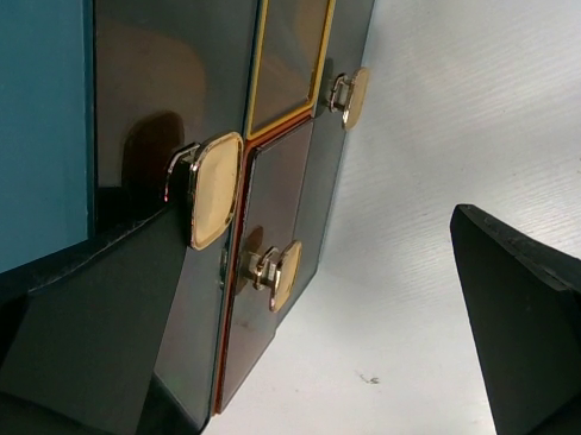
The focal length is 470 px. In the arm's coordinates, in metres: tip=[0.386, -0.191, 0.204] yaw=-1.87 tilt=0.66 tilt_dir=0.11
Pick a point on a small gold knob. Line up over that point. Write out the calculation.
Small gold knob: at (216, 190)
Spot straight below the gripper: (411, 113)
Offset right in the picture ≈ -0.035 m
Offset up in the picture ≈ 0.006 m, after correcting for the viewing angle (in raw pixels, the point is below the landing spot)
Picture right, in the arm's axes = (cos(yaw), sin(yaw)) = (cos(-1.87), sin(-1.87)) = (-0.295, -0.956)
Picture up, in the arm's axes = (-sin(yaw), cos(yaw)) = (0.956, -0.295)
Move = offset right · picture right + offset up · picture up = -0.035 · (-0.295, -0.956) + 0.006 · (0.956, -0.295) = (0.016, 0.032) m
Goal = tip + move = (0.386, -0.191) + (0.016, 0.032) = (0.402, -0.159) m
Length of the move = √(0.016² + 0.032²) = 0.036 m
Lined up before the move (within 0.02 m)? 0.036 ≥ 0.02, so no
